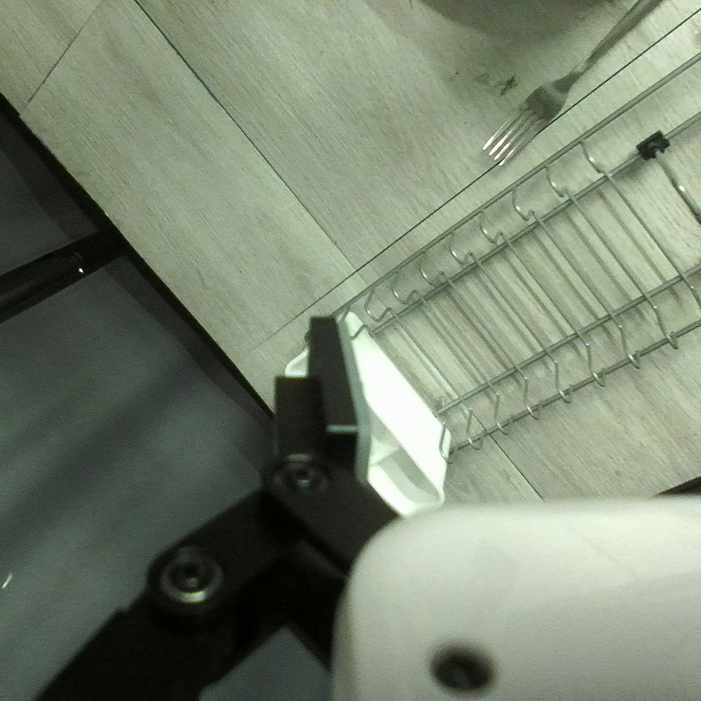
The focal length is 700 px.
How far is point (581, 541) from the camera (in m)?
0.076
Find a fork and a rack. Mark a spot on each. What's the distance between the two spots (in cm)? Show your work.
Fork: at (519, 130), depth ≈ 50.5 cm
Rack: at (532, 302), depth ≈ 54.9 cm
Difference in the image plane ≈ 12.5 cm
Depth difference = 54.9 − 50.5 = 4.4 cm
Distance = √(difference in the image plane² + depth difference²) = √(12.5² + 4.4²) = 13.3 cm
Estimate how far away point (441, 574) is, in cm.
7.4
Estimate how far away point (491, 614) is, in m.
0.070
